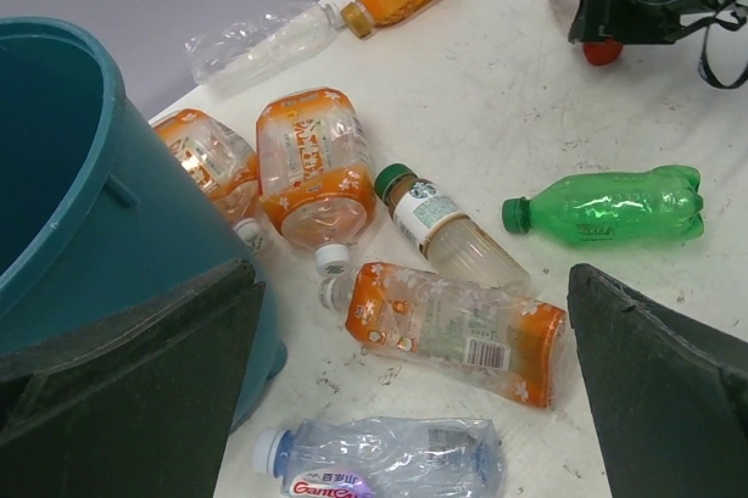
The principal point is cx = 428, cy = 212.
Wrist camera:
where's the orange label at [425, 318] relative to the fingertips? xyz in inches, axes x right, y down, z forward (0.1, 2.5, 10.1)
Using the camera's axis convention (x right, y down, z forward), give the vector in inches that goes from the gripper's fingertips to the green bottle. (5.9, -0.8, 10.7)
